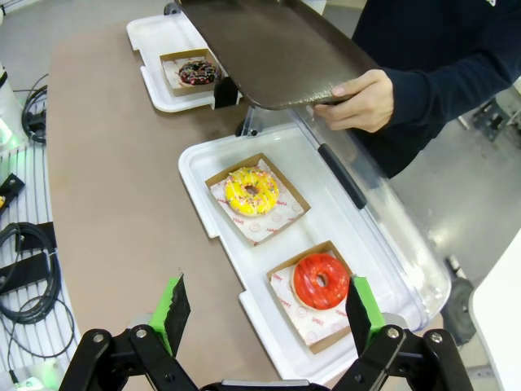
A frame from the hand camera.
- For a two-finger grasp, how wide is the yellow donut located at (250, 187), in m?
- 0.096 metres
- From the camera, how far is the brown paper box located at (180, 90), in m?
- 0.598 metres
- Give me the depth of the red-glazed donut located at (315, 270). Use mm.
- 450 millimetres
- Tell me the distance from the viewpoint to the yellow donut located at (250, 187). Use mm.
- 508 millimetres
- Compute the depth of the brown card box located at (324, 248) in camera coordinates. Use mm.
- 481 millimetres
